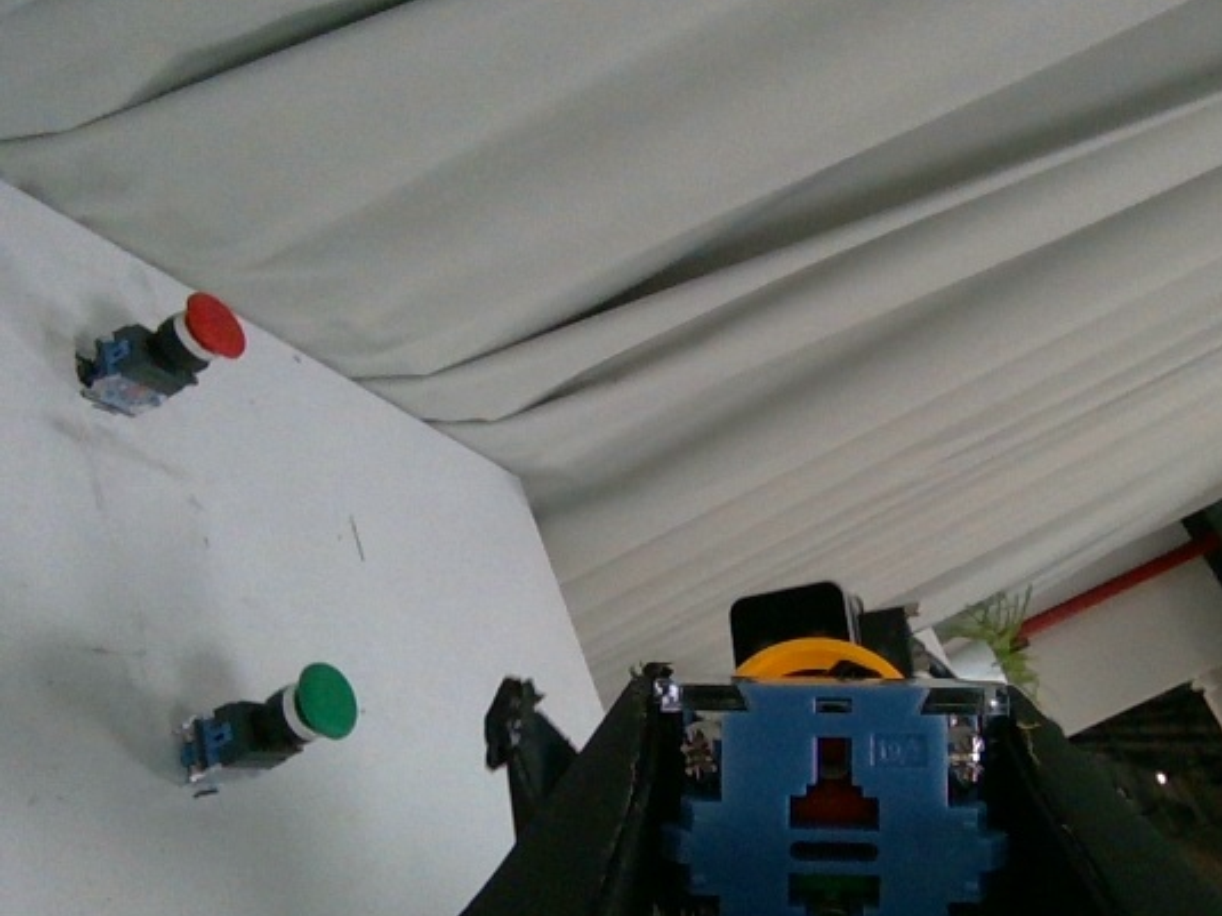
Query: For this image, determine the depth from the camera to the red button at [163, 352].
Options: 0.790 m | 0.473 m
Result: 0.473 m
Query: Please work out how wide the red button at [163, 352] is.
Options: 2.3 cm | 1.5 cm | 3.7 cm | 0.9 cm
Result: 3.7 cm
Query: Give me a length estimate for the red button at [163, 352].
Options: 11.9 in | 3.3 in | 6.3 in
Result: 3.3 in
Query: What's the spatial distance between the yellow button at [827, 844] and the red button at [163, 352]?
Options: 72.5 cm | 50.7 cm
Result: 50.7 cm
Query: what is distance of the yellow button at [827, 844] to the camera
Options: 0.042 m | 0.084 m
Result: 0.084 m
